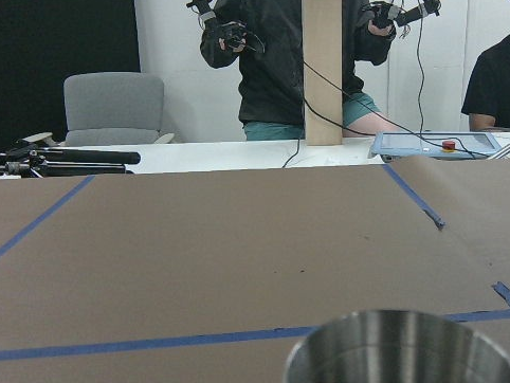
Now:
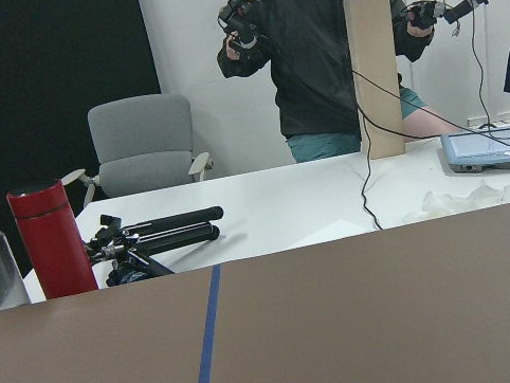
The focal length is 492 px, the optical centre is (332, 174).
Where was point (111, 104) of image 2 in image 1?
[89, 75]
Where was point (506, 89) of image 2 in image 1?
[463, 110]
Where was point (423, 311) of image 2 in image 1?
[242, 215]
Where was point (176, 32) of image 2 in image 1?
[164, 17]
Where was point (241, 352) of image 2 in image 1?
[66, 224]
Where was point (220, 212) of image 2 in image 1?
[137, 157]
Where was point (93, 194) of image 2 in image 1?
hidden
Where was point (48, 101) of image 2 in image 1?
[29, 63]
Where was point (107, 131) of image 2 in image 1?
[81, 100]
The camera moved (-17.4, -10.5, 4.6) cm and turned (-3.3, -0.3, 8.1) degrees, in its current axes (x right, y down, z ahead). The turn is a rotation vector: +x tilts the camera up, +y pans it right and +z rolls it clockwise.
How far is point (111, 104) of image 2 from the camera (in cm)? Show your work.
In image 1: (89, 75)
Lens distortion: small
Without the rotation = (89, 75) rotated by (3.3, 0.3, -8.1) degrees = (76, 81)
Shift in x = 76 - 111 = -35 px
Pixels from centre = 76 - 332 = -256 px
Depth = (focal length × move right - pixels from centre × move ahead) / shift = (492 × (-17.4) - (-256) × 4.6) / (-35) = (-8560.8 - (-1177.6)) / (-35) = -7383.2 / (-35) = 210.9 cm
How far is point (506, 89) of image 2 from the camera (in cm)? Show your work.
In image 1: (463, 110)
Lens distortion: small
Without the rotation = (463, 110) rotated by (3.3, 0.3, -8.1) degrees = (455, 63)
Shift in x = 455 - 506 = -51 px
Pixels from centre = 455 - 332 = 123 px
Depth = (focal length × move right - pixels from centre × move ahead) / shift = (492 × (-17.4) - 123 × 4.6) / (-51) = (-8560.8 - 565.8) / (-51) = -9126.6 / (-51) = 179.0 cm
